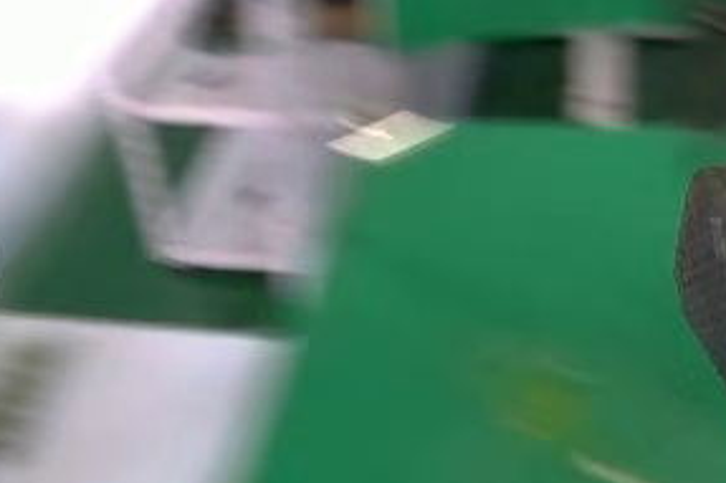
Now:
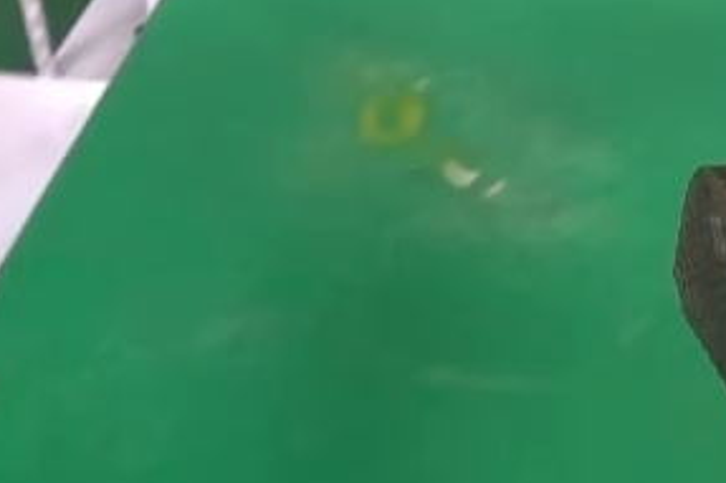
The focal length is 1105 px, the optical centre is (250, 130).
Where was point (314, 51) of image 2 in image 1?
[469, 335]
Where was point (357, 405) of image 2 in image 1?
out of view
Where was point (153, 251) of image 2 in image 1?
out of view
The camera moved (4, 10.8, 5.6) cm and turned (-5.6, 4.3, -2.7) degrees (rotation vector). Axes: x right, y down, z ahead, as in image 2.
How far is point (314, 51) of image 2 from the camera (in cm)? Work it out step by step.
In image 1: (469, 335)
Lens distortion: small
With the camera's turn undone = (469, 335) rotated by (5.6, -4.3, 2.7) degrees = (374, 231)
Parallax in y = 231 - 51 = 180 px
Pixels from centre = 231 - 130 = 101 px
Depth = (focal length × move down - pixels from centre × move ahead) / parallax = (1105 × 10.8 - 101 × 5.6) / 180 = (11934 - 565.6) / 180 = 11368.4 / 180 = 63.2 cm
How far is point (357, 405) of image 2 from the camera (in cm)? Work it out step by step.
In image 1: out of view, so can't triangulate
Estimated depth ≈ 42.5 cm
